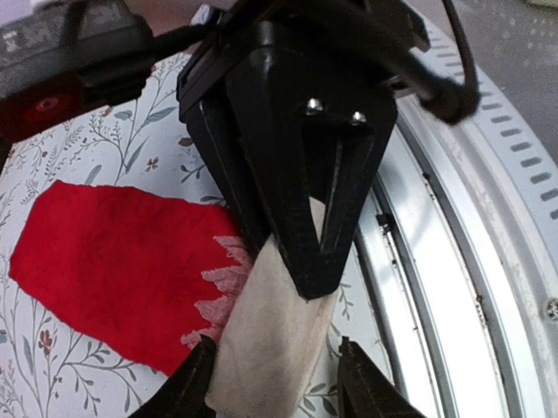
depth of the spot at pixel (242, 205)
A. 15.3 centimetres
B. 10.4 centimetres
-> B.
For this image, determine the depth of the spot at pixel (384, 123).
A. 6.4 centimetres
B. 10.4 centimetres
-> B.
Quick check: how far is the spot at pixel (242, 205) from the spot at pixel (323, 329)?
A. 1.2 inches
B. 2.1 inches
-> B.
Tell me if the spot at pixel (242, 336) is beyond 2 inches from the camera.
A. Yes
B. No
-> A.
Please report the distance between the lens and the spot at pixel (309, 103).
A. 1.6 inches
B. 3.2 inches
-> B.
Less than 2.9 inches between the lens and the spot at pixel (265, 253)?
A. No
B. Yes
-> A.
